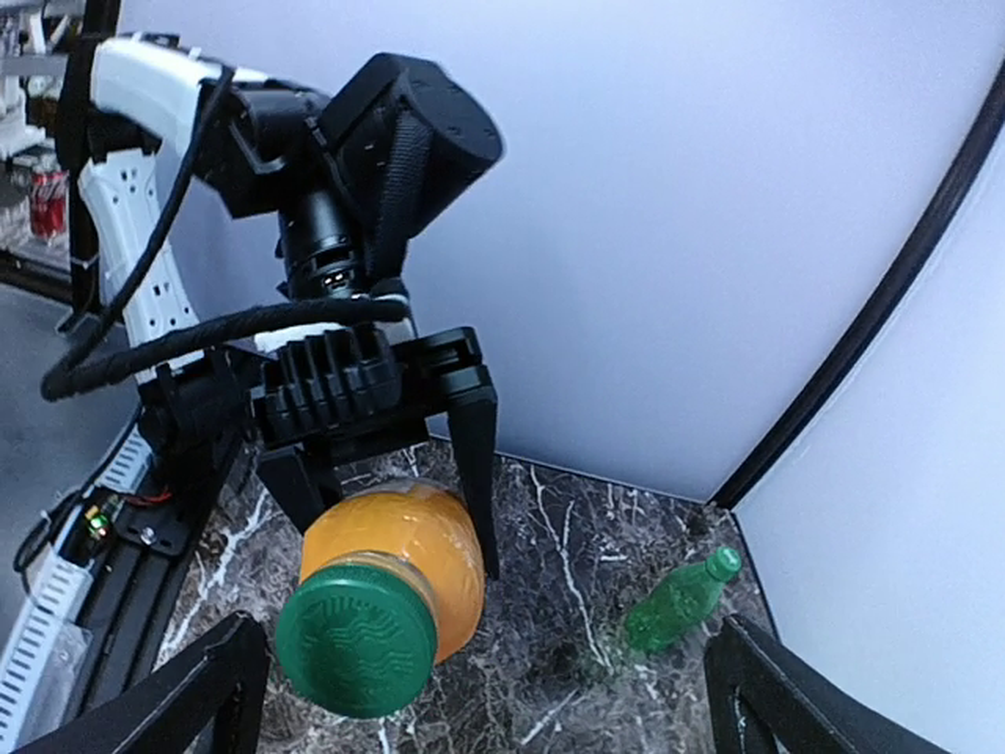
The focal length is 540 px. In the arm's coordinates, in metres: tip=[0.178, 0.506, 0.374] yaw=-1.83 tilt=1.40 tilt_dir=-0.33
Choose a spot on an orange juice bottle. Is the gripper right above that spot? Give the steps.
Orange juice bottle: pixel (385, 603)
Spot straight below the gripper: (431, 706)
Gap right in the picture: about -0.017 m
Gap up in the picture: about 0.018 m
Picture right, in the arm's axes = (cos(yaw), sin(yaw)) = (cos(-1.83), sin(-1.83)) = (-0.256, -0.967)
Picture up, in the arm's axes = (-sin(yaw), cos(yaw)) = (0.967, -0.256)
Move = gap right * picture right + gap up * picture up = -0.017 * (-0.256, -0.967) + 0.018 * (0.967, -0.256) = (0.022, 0.012) m
Goal = tip + move = (0.178, 0.506) + (0.022, 0.012) = (0.200, 0.518) m
Length of the move = sqrt(0.022^2 + 0.012^2) = 0.025 m
Lined up (within 0.02 m)? 0.025 >= 0.02, so no
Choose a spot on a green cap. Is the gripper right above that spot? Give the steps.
Green cap: pixel (354, 632)
Spot straight below the gripper: (431, 706)
Gap right in the picture: about -0.023 m
Gap up in the picture: about 0.013 m
Picture right, in the arm's axes = (cos(yaw), sin(yaw)) = (cos(-1.83), sin(-1.83)) = (-0.256, -0.967)
Picture up, in the arm's axes = (-sin(yaw), cos(yaw)) = (0.967, -0.256)
Move = gap right * picture right + gap up * picture up = -0.023 * (-0.256, -0.967) + 0.013 * (0.967, -0.256) = (0.018, 0.019) m
Goal = tip + move = (0.178, 0.506) + (0.018, 0.019) = (0.196, 0.525) m
Length of the move = sqrt(0.018^2 + 0.019^2) = 0.026 m
Lined up (within 0.02 m)? 0.026 >= 0.02, so no
